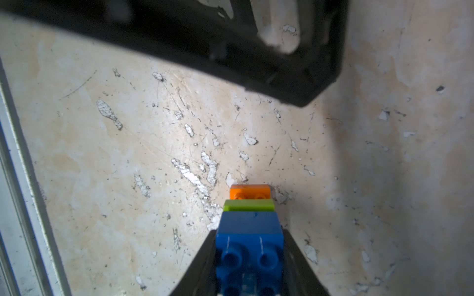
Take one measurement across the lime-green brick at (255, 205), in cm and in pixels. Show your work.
True span ~ 2.9 cm
Opposite edges: (224, 205), (274, 205)
Apparent span = 274 - 224 = 50 px
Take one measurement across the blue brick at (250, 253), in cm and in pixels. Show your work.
True span ~ 3.0 cm
Opposite edges: (216, 253), (282, 253)
Apparent span = 282 - 216 = 66 px
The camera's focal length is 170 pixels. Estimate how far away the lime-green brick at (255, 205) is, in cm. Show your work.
Depth = focal length * true span / apparent span = 170 * 2.9 / 50 = 9.9 cm
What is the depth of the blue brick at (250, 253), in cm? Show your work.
Depth = focal length * true span / apparent span = 170 * 3.0 / 66 = 7.7 cm
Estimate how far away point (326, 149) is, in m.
0.13
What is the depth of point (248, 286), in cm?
7.4
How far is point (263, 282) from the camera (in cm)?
7.4
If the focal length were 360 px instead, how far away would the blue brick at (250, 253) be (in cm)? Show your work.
Depth = focal length * true span / apparent span = 360 * 3.0 / 66 = 16.4 cm
